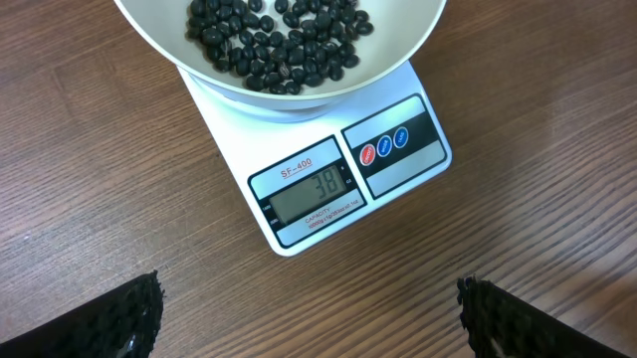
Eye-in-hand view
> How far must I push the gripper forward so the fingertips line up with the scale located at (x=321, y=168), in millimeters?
around 135 mm
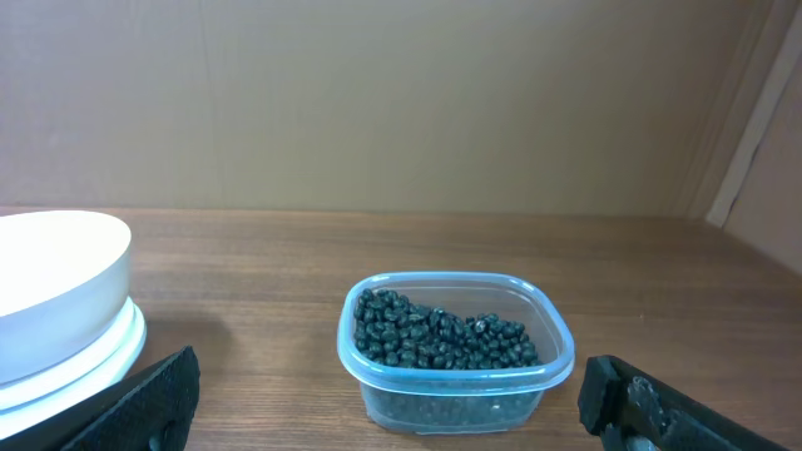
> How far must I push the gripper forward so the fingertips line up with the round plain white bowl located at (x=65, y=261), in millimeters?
around 236 mm
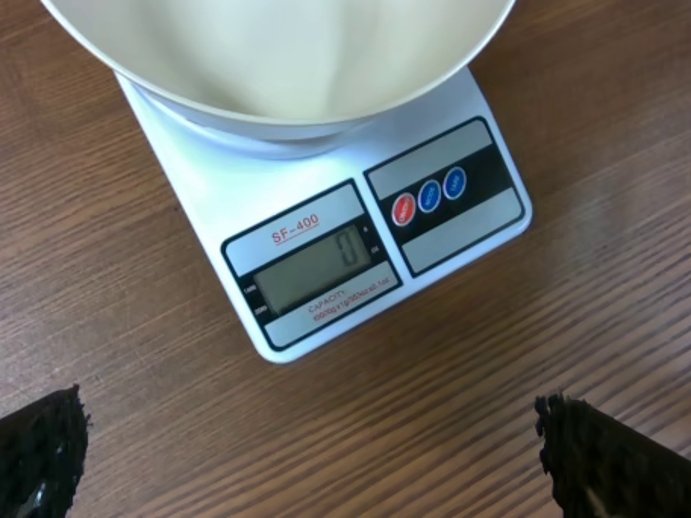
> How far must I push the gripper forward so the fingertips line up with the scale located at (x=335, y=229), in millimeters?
around 135 mm
